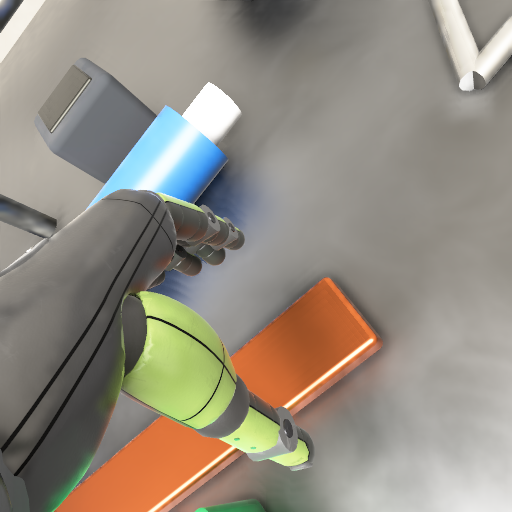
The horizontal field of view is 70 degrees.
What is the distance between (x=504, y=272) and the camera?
18.4 centimetres

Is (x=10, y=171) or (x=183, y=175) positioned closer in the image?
(x=183, y=175)

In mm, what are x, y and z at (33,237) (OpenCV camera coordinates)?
(-301, -25, 491)

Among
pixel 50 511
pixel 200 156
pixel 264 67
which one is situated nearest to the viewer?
pixel 50 511

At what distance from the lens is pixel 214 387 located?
0.108 m

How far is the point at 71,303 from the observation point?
0.079 m

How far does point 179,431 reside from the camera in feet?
0.763

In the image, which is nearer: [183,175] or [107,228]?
[107,228]

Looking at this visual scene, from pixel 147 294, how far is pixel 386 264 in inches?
6.28

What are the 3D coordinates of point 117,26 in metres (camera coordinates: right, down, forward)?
(-0.233, -0.387, 0.611)

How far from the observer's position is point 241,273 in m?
0.275

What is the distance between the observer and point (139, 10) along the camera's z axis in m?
0.584

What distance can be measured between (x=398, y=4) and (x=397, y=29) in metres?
0.027

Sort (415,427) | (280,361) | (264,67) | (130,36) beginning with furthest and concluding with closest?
(130,36) → (264,67) → (280,361) → (415,427)

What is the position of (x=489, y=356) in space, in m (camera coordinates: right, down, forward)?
(0.113, 0.048, 0.175)

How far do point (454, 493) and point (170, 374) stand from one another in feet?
0.495

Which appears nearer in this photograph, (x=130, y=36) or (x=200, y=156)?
(x=200, y=156)

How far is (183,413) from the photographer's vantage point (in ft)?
0.348

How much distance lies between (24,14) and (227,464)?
11.652 ft

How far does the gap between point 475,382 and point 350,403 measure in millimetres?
63

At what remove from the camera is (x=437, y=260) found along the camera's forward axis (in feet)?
0.667

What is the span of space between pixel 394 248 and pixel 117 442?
250 millimetres

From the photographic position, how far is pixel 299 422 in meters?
0.212
